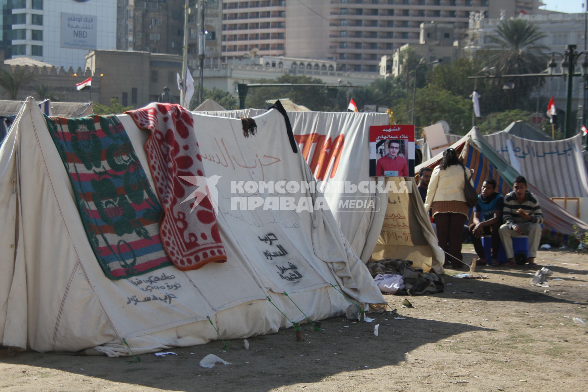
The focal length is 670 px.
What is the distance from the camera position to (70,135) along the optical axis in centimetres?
564

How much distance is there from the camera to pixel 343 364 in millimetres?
5352

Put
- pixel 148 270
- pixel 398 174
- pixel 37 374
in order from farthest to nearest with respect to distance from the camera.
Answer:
1. pixel 398 174
2. pixel 148 270
3. pixel 37 374

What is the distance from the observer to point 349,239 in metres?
9.41

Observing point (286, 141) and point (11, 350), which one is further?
point (286, 141)

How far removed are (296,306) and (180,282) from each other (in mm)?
1323

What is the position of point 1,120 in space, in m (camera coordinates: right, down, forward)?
(-4.12, -1.07, 9.43)

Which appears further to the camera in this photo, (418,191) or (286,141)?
(418,191)

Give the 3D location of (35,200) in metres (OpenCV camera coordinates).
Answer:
(-2.04, 0.03, 5.28)

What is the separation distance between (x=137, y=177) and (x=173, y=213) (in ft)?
1.49

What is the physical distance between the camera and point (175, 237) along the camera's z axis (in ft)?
19.7

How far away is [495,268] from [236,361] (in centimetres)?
664

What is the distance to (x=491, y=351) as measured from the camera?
5852mm

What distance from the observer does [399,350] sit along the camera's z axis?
584cm

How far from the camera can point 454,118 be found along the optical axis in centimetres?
5653

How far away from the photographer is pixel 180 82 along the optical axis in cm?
2784

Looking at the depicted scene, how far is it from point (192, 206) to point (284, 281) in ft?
3.93

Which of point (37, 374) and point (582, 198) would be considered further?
point (582, 198)

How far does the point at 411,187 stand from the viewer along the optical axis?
32.1ft

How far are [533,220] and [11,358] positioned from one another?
27.6 feet

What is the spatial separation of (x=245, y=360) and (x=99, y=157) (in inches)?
84.6

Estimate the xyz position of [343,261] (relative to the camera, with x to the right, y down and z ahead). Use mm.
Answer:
(537, 715, 7309)

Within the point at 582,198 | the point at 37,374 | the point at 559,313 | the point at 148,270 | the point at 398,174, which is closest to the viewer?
the point at 37,374
